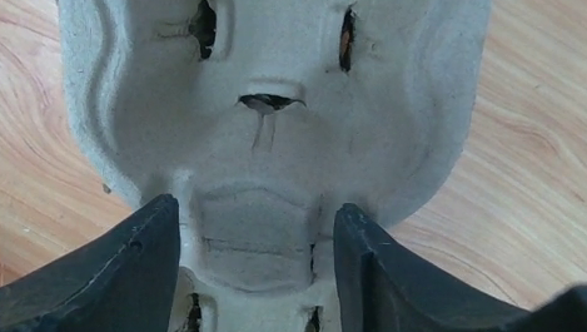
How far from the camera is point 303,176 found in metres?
0.150

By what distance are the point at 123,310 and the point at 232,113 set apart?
83mm

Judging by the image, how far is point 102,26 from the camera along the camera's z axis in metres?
0.128

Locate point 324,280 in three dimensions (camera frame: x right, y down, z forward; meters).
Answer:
(0.009, 0.034, 0.162)

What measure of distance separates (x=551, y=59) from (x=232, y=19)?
0.126 m

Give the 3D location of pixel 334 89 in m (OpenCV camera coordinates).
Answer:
(0.013, -0.024, 0.169)

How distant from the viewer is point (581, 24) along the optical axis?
20.4cm

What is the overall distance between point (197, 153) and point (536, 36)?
139mm

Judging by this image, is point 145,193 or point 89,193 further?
point 89,193

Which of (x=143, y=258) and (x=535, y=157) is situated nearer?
(x=143, y=258)

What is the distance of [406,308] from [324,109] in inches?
3.95

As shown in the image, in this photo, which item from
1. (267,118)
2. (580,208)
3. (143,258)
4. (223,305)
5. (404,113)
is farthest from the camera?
(580,208)

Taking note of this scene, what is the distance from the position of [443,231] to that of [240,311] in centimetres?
9.3

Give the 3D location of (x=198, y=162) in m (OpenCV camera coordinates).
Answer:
(-0.027, -0.001, 0.152)

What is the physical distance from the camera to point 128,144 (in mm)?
144

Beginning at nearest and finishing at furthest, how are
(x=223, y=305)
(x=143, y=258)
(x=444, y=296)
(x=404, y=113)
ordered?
(x=444, y=296) < (x=143, y=258) < (x=404, y=113) < (x=223, y=305)

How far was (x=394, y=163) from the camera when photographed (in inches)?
5.71

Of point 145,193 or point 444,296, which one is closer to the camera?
point 444,296

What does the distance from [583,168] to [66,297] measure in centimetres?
20.9

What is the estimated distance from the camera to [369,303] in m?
0.090

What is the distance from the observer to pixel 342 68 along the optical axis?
6.71 inches

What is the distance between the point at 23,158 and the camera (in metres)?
0.234

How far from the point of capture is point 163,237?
12.8 cm
